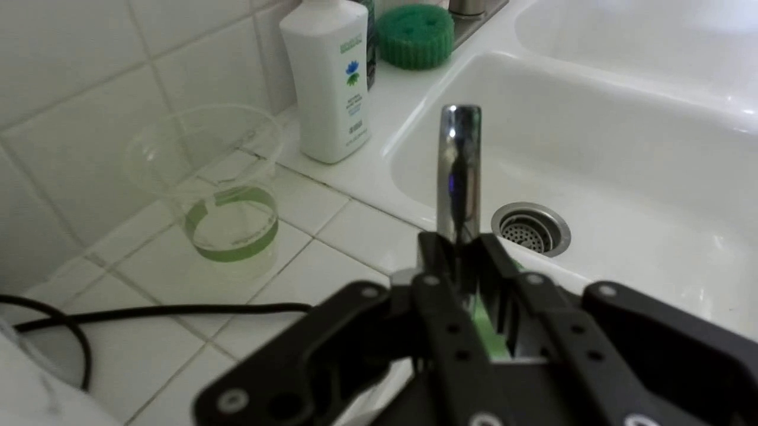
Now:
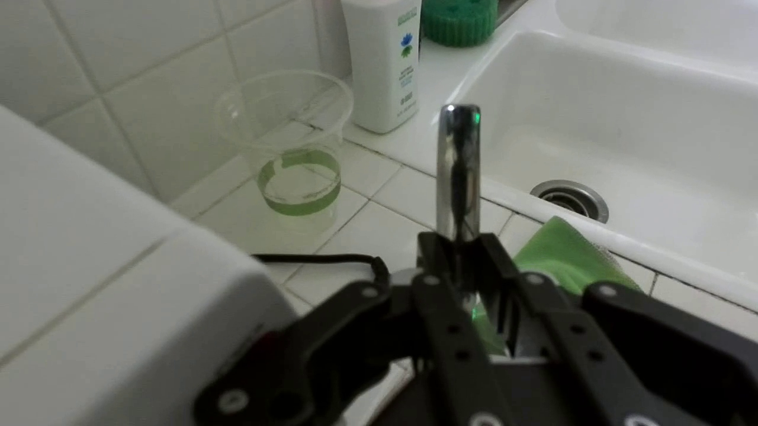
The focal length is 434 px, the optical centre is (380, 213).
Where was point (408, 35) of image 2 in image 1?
[354, 63]
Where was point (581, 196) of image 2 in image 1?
[544, 218]
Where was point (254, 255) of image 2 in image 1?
[180, 306]
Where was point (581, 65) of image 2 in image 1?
[541, 88]
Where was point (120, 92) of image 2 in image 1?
[21, 129]
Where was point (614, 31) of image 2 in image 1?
[575, 50]
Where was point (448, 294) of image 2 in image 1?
on the gripper
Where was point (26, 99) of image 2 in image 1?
out of view
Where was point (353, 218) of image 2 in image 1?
[295, 259]
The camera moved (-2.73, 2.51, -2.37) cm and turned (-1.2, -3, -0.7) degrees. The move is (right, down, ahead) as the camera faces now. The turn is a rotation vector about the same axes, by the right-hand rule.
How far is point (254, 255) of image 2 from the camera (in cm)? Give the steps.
Match in image 1: (180, 306)
Lens distortion: small
Corrected for the turn = (180, 306) rotated by (1.2, 3, 0.7) degrees = (207, 292)
Shift in x = 207 - 254 = -47 px
Pixels from centre = 207 - 380 = -173 px
Depth = (focal length * move right - pixels from centre * move ahead) / shift = (434 * (-2.73) - (-173) * (-2.37)) / (-47) = (-1184.82 - 410.01) / (-47) = -1594.83 / (-47) = 33.9 cm
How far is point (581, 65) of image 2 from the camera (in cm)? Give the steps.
Match in image 1: (541, 88)
Lens distortion: small
Corrected for the turn = (541, 88) rotated by (1.2, 3, 0.7) degrees = (570, 77)
Shift in y = 77 - 65 = 12 px
Pixels from centre = 77 - 213 = -136 px
Depth = (focal length * move down - pixels from centre * move ahead) / shift = (434 * 2.51 - (-136) * (-2.37)) / 12 = (1089.34 - 322.32) / 12 = 767.02 / 12 = 63.9 cm
